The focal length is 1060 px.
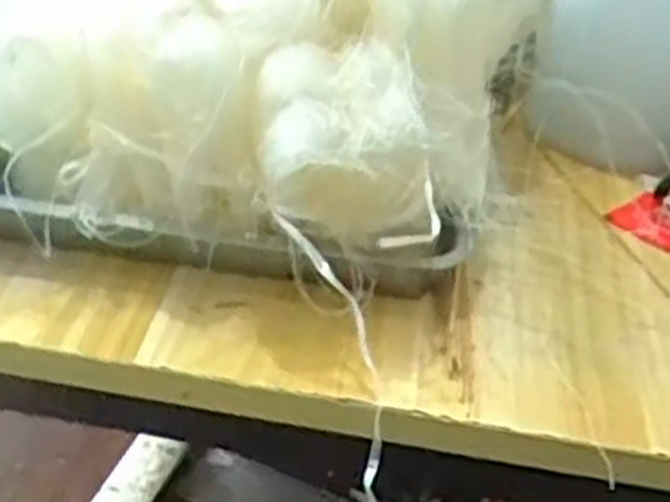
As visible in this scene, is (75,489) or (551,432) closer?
(551,432)

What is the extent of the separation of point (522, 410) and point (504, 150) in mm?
439

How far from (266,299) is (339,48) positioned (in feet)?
0.563

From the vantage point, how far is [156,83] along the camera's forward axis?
2.159 feet

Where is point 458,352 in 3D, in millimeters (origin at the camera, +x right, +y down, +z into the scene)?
(78, 65, 675)

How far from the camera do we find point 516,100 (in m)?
0.940

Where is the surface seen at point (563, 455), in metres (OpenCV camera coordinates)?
(0.134, 0.120, 0.624)

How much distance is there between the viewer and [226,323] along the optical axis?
684 mm

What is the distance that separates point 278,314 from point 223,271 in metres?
0.051

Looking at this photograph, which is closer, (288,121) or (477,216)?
(288,121)

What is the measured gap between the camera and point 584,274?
2.414 feet

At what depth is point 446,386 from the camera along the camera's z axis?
645 mm

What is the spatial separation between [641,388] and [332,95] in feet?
0.864

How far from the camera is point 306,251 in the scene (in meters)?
0.654

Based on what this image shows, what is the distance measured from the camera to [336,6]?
0.672 m

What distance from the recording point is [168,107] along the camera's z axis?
0.667m

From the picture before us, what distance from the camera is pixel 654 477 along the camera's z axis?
621mm

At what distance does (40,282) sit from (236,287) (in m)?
0.131

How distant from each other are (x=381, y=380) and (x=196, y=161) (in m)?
0.178

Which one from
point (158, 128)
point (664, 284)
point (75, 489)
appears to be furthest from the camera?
point (75, 489)

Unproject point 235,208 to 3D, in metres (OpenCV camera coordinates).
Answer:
(-0.064, -0.027, 0.684)

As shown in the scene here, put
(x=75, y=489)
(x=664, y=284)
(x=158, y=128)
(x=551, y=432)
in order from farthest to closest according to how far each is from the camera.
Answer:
(x=75, y=489) → (x=664, y=284) → (x=158, y=128) → (x=551, y=432)

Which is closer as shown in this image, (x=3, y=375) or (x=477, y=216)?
(x=3, y=375)
